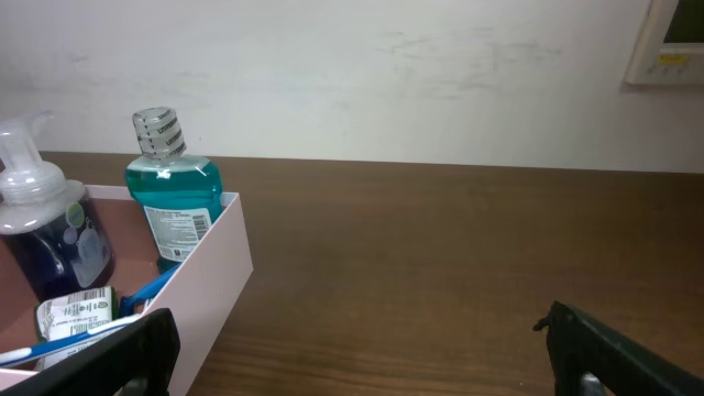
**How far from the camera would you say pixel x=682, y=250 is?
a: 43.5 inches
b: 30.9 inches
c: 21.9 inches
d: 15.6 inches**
d

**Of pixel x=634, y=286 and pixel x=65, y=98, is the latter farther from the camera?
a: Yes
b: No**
a

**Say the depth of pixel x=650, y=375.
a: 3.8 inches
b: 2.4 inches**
b

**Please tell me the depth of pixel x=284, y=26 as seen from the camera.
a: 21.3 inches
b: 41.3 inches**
a

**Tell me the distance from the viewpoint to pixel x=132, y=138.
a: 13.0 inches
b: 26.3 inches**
b

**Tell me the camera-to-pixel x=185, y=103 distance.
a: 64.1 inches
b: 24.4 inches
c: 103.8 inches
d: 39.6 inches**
b

